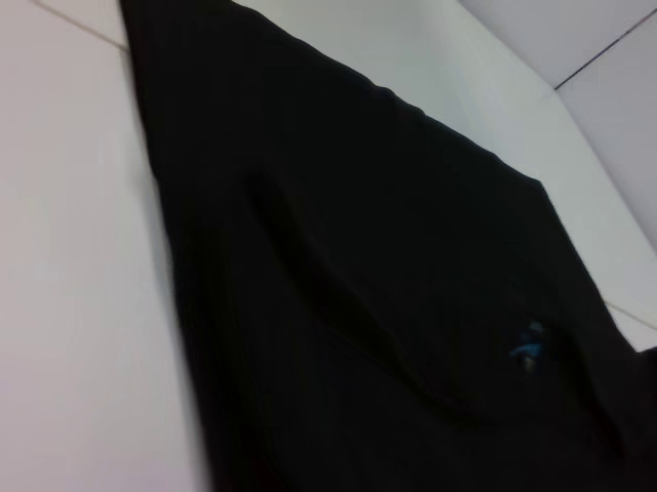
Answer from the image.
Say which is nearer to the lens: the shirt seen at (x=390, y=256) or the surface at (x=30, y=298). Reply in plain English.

Weighing the shirt seen at (x=390, y=256) against the surface at (x=30, y=298) for camera distance, the nearer is the surface at (x=30, y=298).

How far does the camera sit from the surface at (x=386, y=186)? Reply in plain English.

From where the picture was taken, the surface at (x=386, y=186) is about 0.43 m away.

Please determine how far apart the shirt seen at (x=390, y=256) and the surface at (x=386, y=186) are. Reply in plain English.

The Euclidean distance from the shirt seen at (x=390, y=256) to the surface at (x=386, y=186) measures 0.07 m.

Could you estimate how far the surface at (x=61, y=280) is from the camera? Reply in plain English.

The picture puts the surface at (x=61, y=280) at a depth of 0.22 m.

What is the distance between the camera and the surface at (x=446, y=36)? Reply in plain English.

Relative to the camera, the surface at (x=446, y=36) sits at a depth of 0.78 m.

